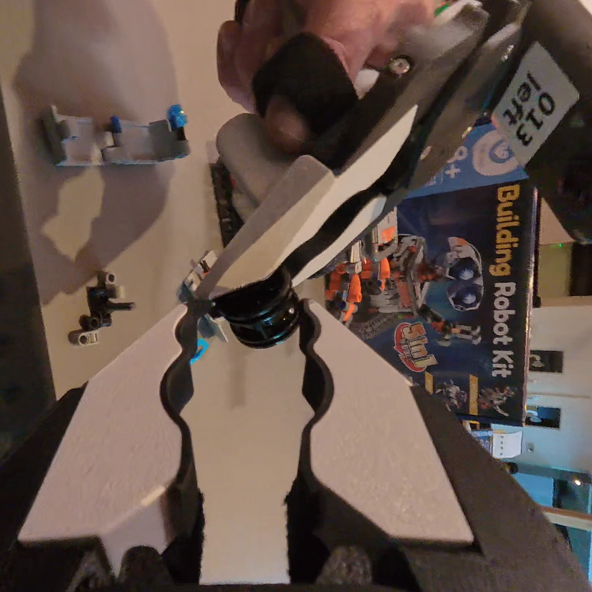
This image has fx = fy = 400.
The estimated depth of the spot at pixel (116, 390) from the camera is 8.5 cm.
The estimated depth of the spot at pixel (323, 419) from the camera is 8.2 cm.
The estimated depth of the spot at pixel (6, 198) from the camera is 16.4 cm.
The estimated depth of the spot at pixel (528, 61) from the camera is 18.4 cm.
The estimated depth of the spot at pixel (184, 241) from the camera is 29.3 cm.
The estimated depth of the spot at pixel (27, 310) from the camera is 16.8 cm.
